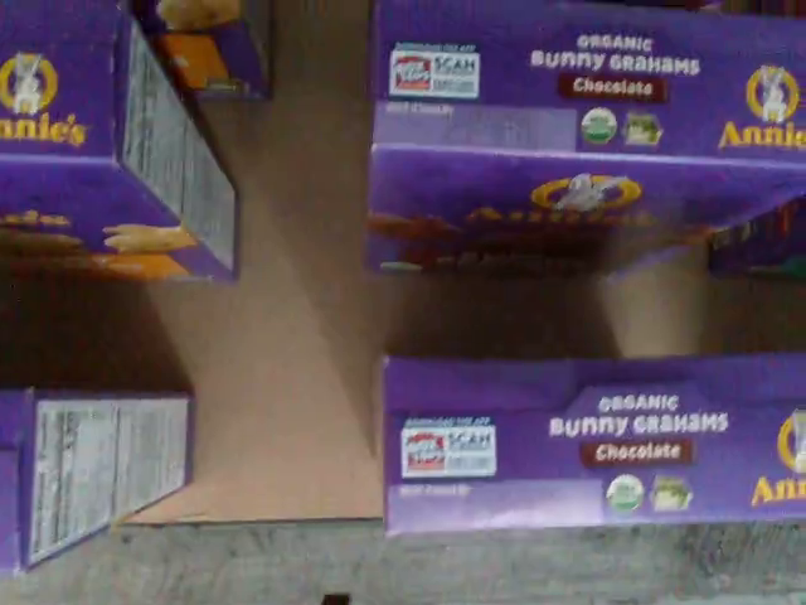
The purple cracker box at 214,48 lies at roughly 346 mm from the camera.
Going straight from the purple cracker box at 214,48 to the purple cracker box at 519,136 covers 192 mm.
